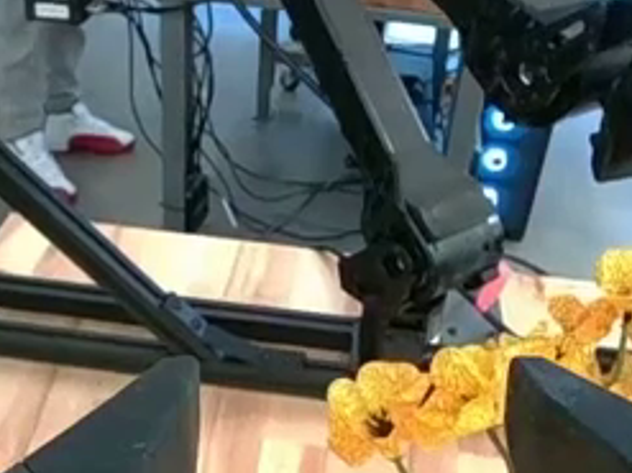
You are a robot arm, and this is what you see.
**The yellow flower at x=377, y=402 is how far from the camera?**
The depth is 0.217m.

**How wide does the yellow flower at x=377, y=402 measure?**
Maybe 0.023m.

